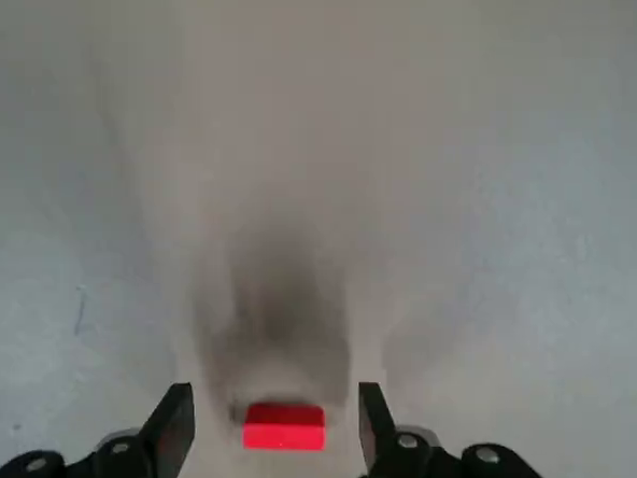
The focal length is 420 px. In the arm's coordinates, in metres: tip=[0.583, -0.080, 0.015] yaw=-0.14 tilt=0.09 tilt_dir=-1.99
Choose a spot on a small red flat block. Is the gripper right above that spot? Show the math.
Small red flat block: pixel (284, 426)
Where the gripper would land: (281, 380)
Gap right in the picture ≈ 0.002 m
Gap up in the picture ≈ -0.013 m
Picture right, in the arm's axes = (cos(yaw), sin(yaw)) = (cos(-0.14), sin(-0.14)) = (0.990, -0.140)
Picture up, in the arm's axes = (-sin(yaw), cos(yaw)) = (0.140, 0.990)
Move = gap right × picture right + gap up × picture up = 0.002 × (0.990, -0.140) + (-0.013) × (0.140, 0.990) = (0.000, -0.013) m
New position = tip + move = (0.583, -0.080) + (0.000, -0.013) = (0.583, -0.093) m
Distance to move = √(0.000² + (-0.013)²) = 0.013 m
Lined up (within 0.02 m)? 0.013 < 0.02, so yes
